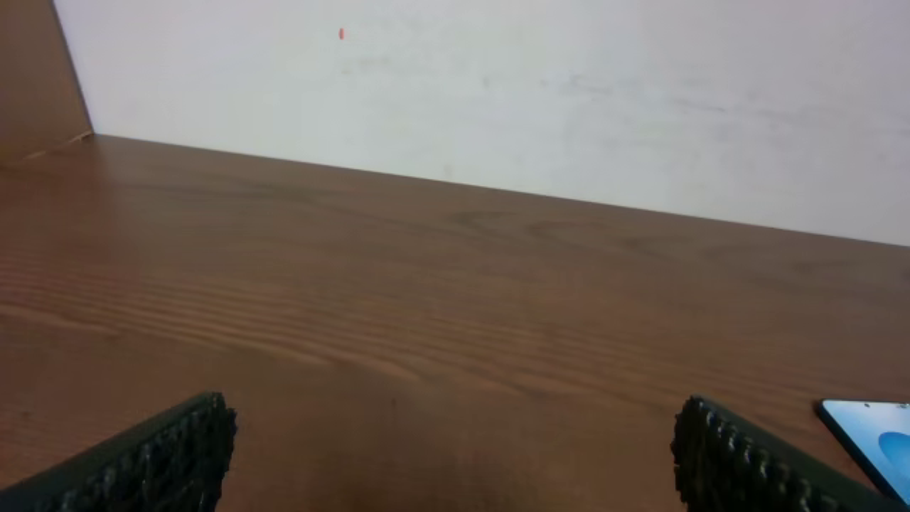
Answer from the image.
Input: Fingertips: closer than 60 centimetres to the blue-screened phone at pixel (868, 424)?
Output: Yes
